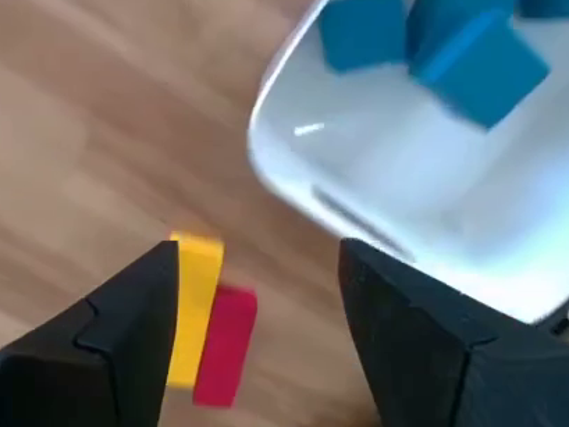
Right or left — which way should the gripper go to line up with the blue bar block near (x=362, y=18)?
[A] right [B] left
A
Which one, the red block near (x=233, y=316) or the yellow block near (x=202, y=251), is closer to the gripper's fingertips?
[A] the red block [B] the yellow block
B
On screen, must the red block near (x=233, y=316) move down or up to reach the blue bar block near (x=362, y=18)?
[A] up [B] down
A
